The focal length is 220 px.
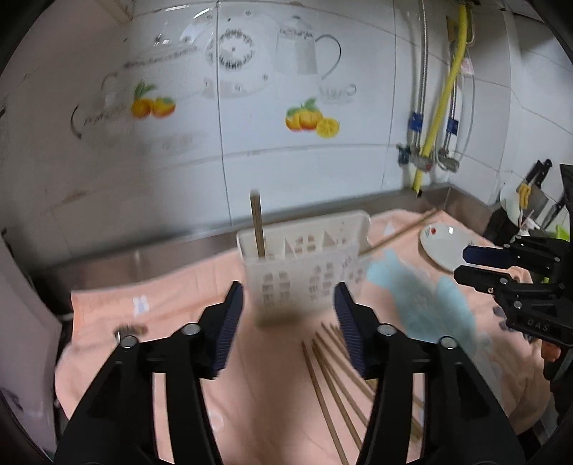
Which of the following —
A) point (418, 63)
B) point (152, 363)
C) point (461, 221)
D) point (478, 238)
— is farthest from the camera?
point (461, 221)

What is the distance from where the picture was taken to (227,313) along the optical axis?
93mm

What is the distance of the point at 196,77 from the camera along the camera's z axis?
0.223 meters

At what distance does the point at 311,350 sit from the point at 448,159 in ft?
1.714

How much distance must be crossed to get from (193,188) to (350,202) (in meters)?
0.290

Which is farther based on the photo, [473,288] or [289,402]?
[473,288]

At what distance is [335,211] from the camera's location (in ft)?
1.349

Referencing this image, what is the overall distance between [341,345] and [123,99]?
1.548 ft

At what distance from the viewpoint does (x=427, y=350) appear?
6.4cm

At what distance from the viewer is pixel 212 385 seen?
232mm

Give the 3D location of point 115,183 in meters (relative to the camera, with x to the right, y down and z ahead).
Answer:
(-0.259, -0.072, 0.250)

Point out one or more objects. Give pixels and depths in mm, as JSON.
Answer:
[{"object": "peach towel", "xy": [172, 297], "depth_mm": 324}]

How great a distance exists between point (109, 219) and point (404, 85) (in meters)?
0.605

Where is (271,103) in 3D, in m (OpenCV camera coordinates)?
(-0.024, -0.188, 0.284)

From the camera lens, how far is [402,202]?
1.572 ft

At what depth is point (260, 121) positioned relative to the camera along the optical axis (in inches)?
11.62

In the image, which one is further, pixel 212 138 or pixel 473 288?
pixel 473 288

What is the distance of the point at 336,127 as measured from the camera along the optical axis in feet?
1.127
